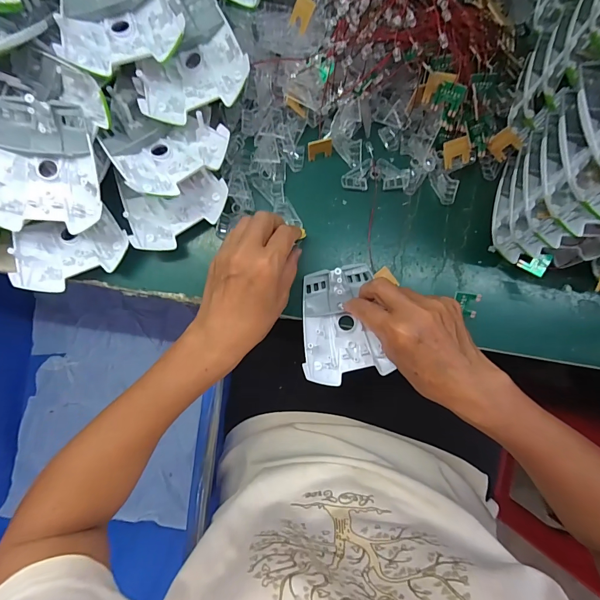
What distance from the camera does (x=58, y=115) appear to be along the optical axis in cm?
30.8

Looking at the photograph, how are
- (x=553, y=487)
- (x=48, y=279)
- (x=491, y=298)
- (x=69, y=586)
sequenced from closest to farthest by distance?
1. (x=69, y=586)
2. (x=553, y=487)
3. (x=48, y=279)
4. (x=491, y=298)

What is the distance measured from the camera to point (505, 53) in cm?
34.8

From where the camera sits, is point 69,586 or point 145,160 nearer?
point 69,586

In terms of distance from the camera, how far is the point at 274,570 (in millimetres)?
240

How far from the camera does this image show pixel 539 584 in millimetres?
254

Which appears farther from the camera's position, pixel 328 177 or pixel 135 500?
pixel 135 500

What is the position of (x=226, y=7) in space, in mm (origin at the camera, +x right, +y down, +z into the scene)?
(-69, -277, 331)

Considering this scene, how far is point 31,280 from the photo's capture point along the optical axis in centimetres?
32.0

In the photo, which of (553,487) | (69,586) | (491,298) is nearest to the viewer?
(69,586)

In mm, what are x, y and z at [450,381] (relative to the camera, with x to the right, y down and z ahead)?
(119, 65, 276)

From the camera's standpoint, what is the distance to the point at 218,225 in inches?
13.94

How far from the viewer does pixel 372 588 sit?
9.83 inches

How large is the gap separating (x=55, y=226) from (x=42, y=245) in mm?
23

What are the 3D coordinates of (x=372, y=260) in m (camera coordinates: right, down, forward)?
(0.076, -0.042, 0.364)

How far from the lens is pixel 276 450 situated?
0.421 meters

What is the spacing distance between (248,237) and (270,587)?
24.8 cm

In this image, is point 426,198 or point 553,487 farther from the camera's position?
point 426,198

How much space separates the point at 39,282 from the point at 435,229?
39.0cm

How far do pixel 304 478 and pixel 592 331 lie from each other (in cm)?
33.9

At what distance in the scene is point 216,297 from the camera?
0.945ft

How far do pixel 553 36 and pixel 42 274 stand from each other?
0.520m

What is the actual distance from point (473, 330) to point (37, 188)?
43.2cm
